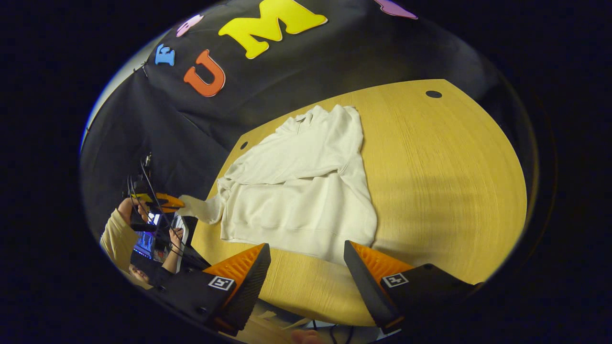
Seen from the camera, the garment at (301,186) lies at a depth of 34 cm.
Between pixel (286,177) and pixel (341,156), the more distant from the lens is pixel (286,177).
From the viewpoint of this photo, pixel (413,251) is 16 cm away.
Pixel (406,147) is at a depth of 27 cm.
